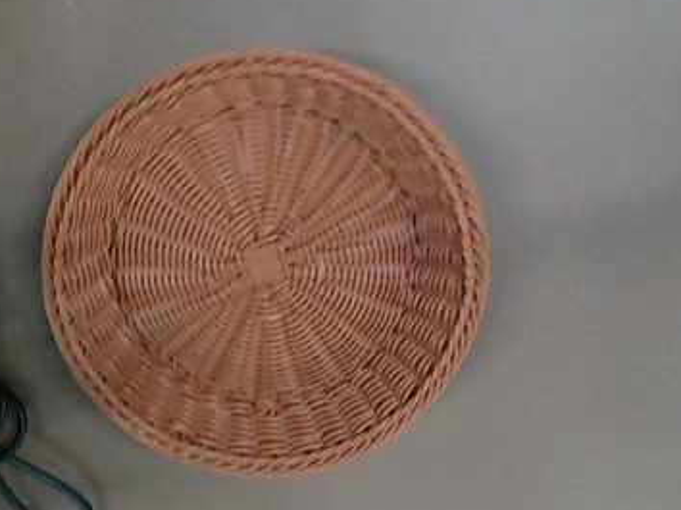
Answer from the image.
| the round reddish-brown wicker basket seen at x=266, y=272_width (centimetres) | 29 |
